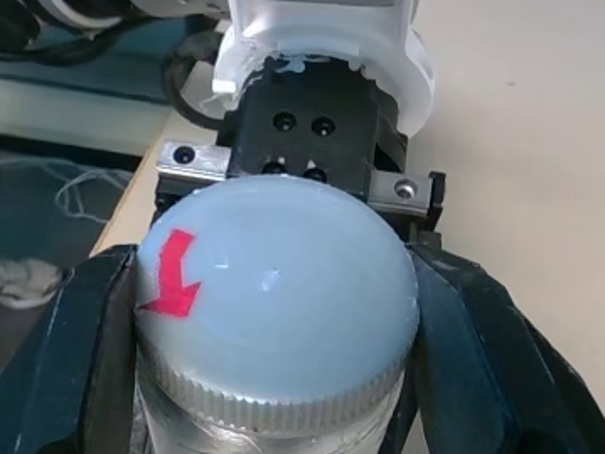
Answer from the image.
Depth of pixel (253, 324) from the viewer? 103 mm.
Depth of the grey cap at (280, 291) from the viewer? 107 mm.
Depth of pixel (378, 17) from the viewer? 170 mm.
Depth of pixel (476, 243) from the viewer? 379 mm.
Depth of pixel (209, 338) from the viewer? 102 mm.
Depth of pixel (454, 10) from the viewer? 590 mm.
